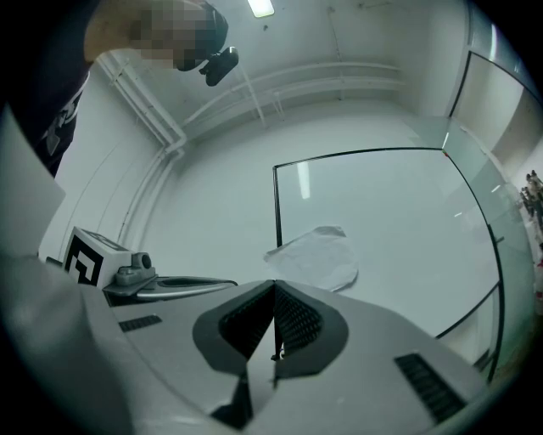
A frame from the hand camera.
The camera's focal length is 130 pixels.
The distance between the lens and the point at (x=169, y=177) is 155 cm.
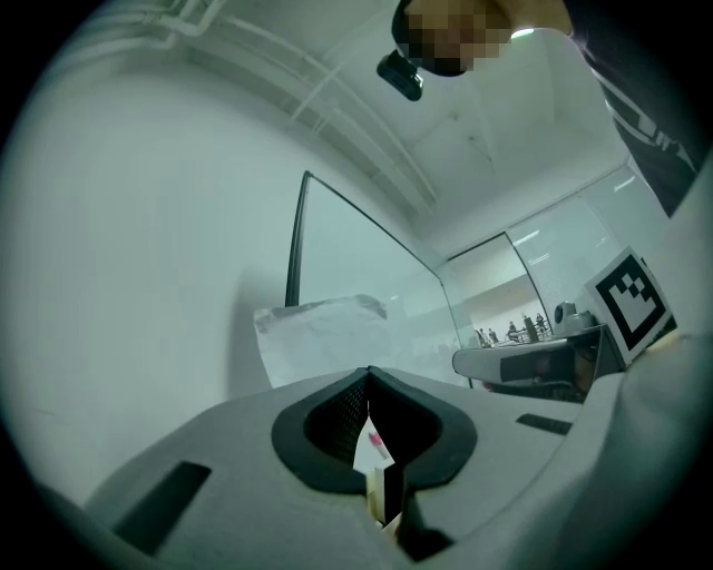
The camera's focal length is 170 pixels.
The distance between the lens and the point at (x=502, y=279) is 185 cm.
